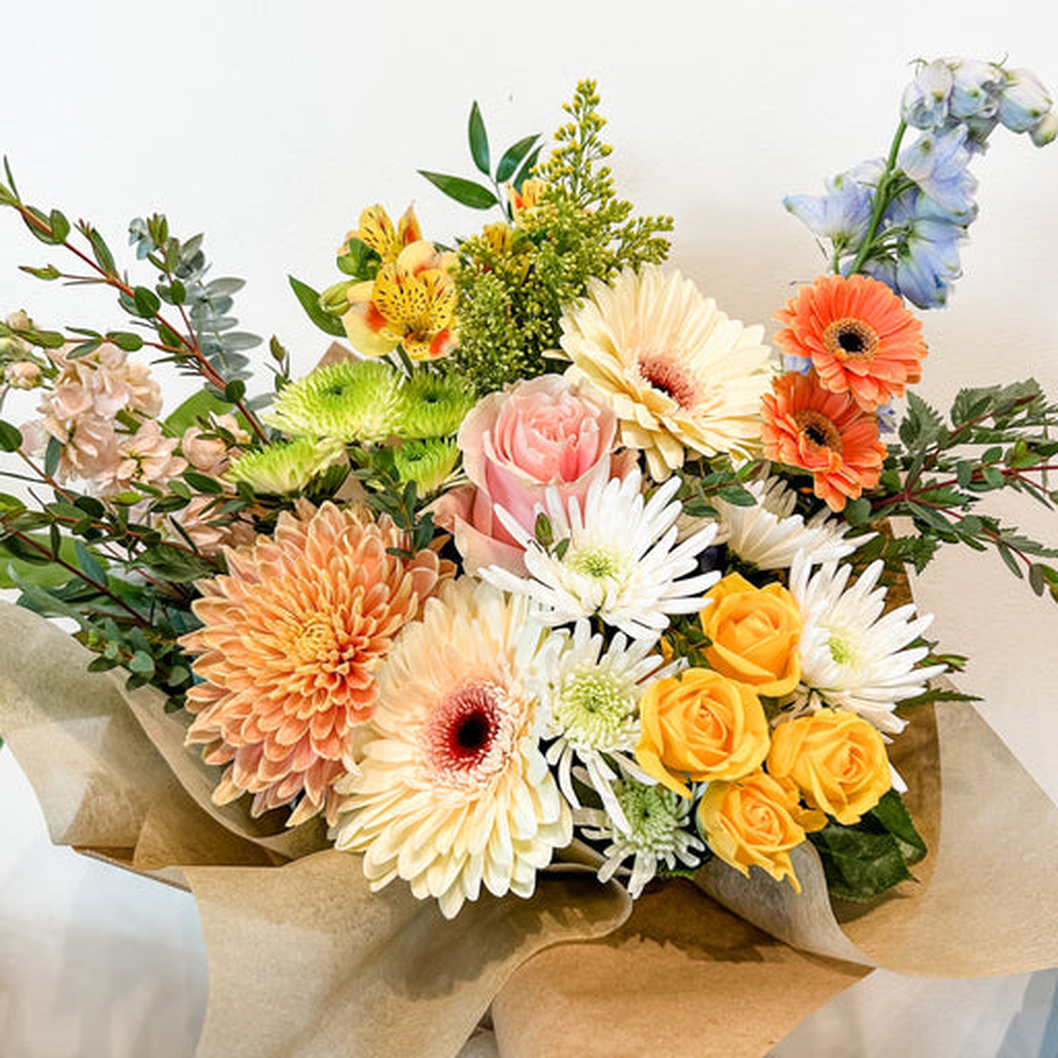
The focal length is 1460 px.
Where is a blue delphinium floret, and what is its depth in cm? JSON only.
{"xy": [835, 211], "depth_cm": 52.4}
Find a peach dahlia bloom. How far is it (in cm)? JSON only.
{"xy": [300, 654], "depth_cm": 47.5}
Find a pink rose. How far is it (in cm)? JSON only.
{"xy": [525, 463], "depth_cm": 47.7}
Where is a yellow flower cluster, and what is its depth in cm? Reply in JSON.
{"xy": [744, 740], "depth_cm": 44.7}
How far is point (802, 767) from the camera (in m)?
0.451
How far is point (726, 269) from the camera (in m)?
0.645
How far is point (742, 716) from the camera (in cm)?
44.9
